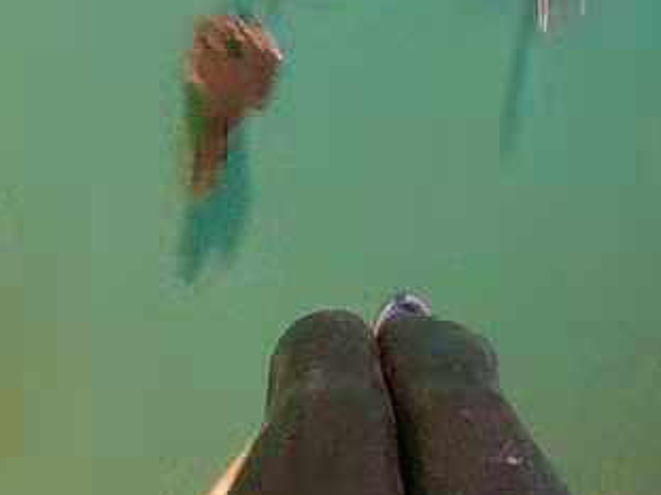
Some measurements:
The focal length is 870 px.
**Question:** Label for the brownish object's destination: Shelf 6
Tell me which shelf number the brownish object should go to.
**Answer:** It should go to shelf 6.

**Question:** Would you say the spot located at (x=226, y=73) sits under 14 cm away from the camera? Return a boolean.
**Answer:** false

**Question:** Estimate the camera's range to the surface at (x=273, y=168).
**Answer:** I'd say 23.8 cm.

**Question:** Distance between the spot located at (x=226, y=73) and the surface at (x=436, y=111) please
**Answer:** My estimate is 6.4 cm.

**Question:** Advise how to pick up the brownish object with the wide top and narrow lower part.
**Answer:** Open the fingers first, then grip it gently, since it's unclear what it's made of.

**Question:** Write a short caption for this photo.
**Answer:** Dark gripper fingers over a green surface

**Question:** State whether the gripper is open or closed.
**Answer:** The gripper looks closed, with its two fingers side by side.

